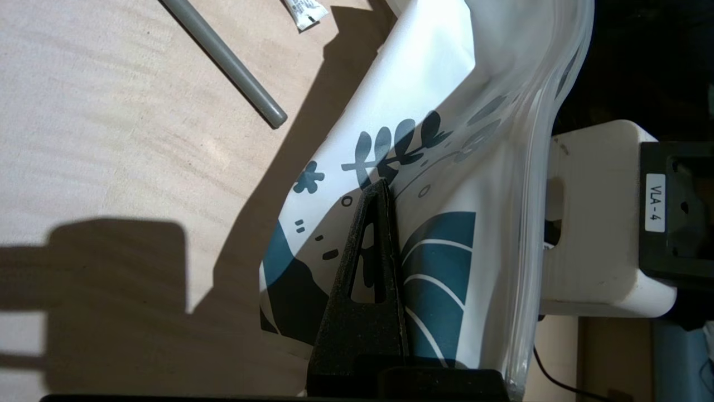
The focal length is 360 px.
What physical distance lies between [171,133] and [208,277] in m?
0.071

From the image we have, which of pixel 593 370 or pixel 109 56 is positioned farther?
pixel 593 370

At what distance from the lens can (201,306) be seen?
0.565 ft

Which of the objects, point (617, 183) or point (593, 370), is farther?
point (593, 370)

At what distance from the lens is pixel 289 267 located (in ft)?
0.443

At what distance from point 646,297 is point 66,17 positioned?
35.6cm

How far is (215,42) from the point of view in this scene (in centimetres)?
17.9

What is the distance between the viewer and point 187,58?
0.586ft

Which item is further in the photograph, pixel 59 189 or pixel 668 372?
pixel 668 372

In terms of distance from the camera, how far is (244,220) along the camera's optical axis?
7.39 inches

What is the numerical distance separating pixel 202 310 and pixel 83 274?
0.166 feet

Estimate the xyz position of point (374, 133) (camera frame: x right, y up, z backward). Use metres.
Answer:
(0.007, 0.029, -0.142)

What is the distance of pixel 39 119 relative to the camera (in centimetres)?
14.7

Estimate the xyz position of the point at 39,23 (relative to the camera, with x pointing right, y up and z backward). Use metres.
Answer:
(-0.134, 0.077, -0.152)

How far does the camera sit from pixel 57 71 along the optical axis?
152 millimetres

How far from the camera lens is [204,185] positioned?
0.178 m

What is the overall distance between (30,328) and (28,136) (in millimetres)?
75
